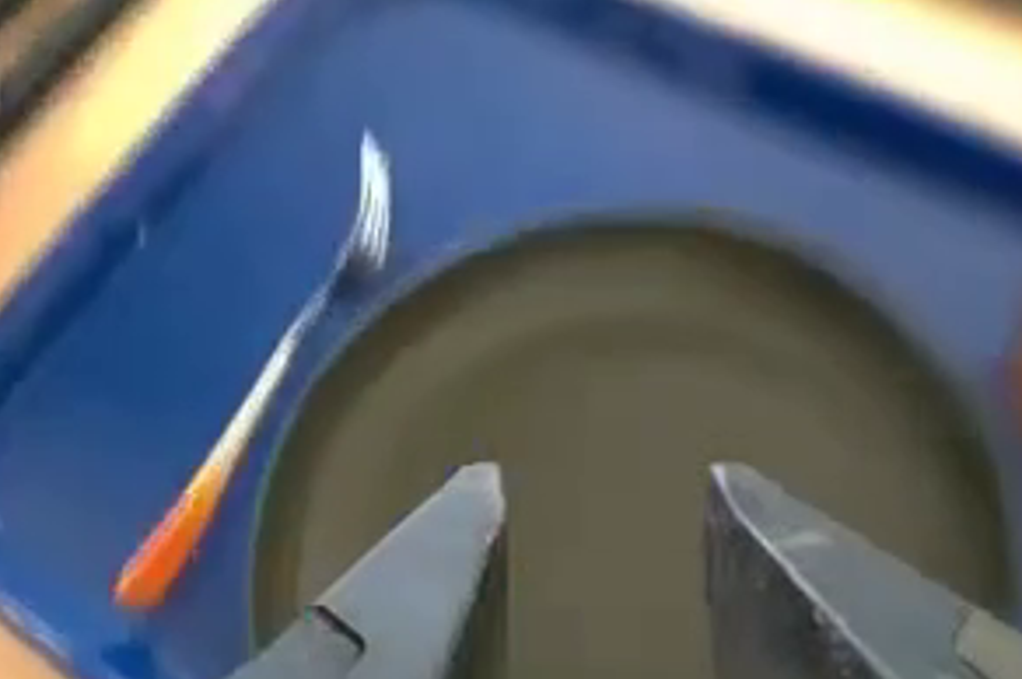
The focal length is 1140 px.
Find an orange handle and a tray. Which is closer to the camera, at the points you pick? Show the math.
Orange handle: pixel (152, 572), depth ≈ 43.6 cm
Tray: pixel (565, 106), depth ≈ 51.4 cm
Depths: 43.6 < 51.4
Closer to the camera: orange handle
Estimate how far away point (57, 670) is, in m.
0.435
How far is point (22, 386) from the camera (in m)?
0.497
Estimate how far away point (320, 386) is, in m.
0.406
